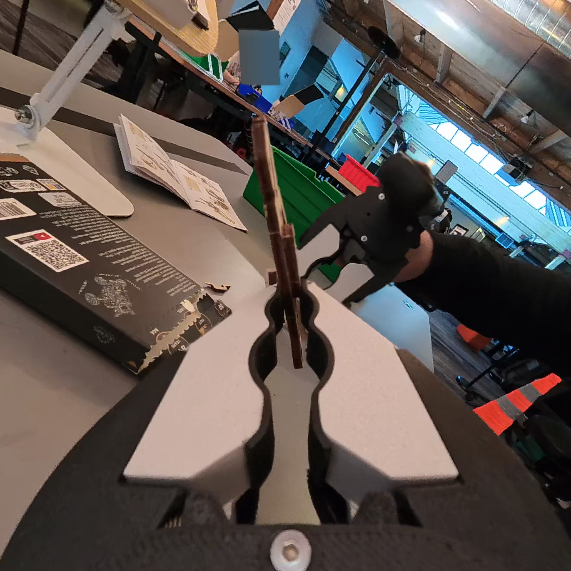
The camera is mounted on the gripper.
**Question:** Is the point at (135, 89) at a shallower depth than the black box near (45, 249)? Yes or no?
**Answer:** no

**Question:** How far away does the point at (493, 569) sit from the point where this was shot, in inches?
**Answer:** 1.7 inches

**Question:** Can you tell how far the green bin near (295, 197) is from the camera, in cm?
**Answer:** 59.7 centimeters

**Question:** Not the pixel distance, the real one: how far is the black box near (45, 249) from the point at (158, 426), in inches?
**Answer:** 6.6 inches

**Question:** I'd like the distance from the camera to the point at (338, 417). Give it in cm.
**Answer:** 7.2 centimeters

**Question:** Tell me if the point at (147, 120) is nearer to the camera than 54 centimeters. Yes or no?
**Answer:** no

